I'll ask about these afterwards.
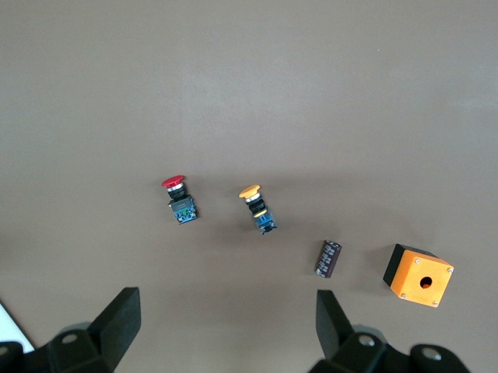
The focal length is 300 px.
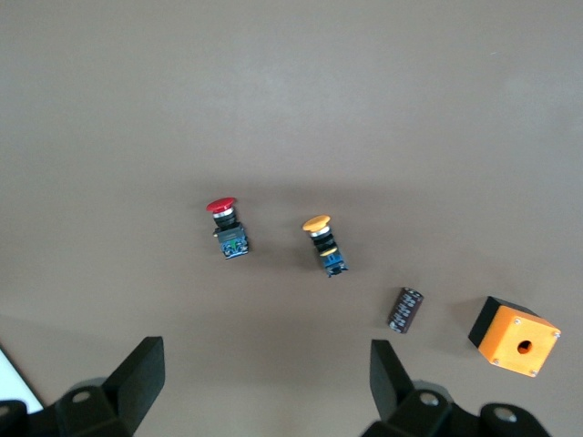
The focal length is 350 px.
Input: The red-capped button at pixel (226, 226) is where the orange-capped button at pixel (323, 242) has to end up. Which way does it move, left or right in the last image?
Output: left
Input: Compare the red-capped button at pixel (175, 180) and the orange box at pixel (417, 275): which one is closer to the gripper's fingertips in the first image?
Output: red-capped button
